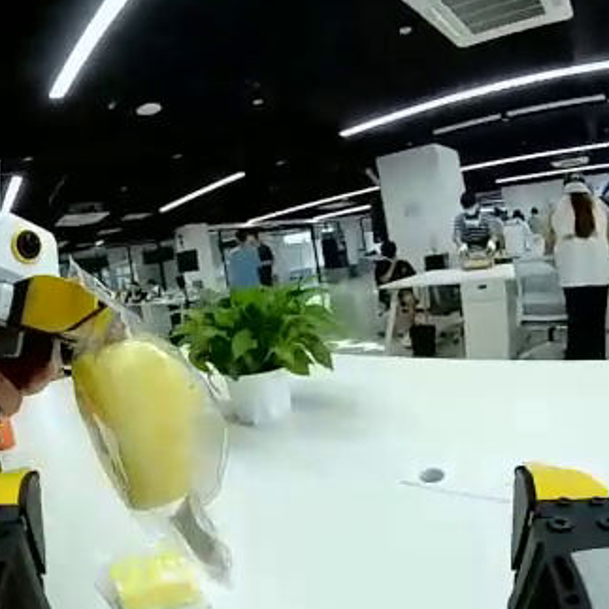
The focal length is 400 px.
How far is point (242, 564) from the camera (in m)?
0.422
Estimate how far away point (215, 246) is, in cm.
548.7
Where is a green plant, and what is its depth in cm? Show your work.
Pixel: (257, 330)
Edge pixels: (251, 289), (255, 372)
Size in pixels = sqrt((255 - 251)**2 + (372 - 289)**2) = 83 px
Physical size ~ 17.8 cm
Depth = focal length * physical size / size in pixels = 400 * 17.8 / 83 = 85.8 cm
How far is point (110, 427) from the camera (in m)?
0.144
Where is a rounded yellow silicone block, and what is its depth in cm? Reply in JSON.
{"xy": [138, 387], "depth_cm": 14.7}
